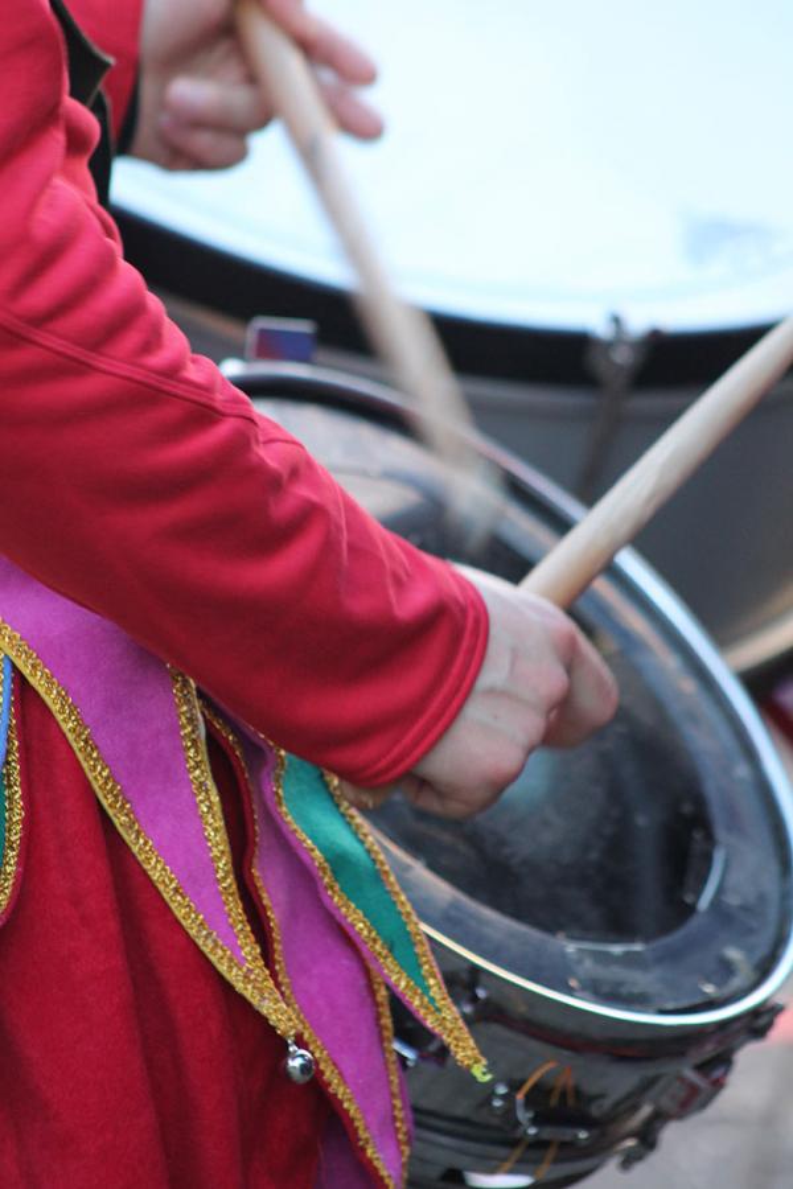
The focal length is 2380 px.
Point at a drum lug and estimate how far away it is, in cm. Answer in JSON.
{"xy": [554, 1124], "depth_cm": 106.3}
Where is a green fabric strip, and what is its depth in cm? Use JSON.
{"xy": [349, 862], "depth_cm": 91.7}
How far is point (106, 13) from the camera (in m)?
1.11
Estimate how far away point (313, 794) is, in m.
0.93
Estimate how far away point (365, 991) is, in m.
0.92
